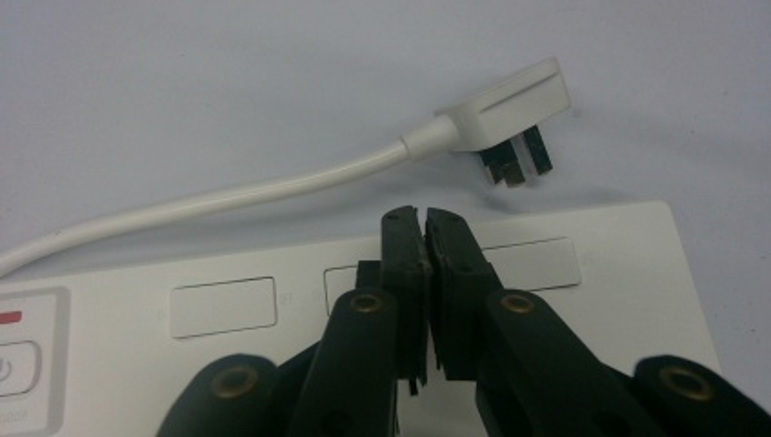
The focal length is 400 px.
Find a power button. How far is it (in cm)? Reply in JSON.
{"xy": [20, 354], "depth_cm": 10.6}
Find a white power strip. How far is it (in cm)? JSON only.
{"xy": [119, 332], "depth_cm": 11.0}
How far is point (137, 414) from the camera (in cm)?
10.5
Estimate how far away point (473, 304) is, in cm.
7.4
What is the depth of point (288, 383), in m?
0.061
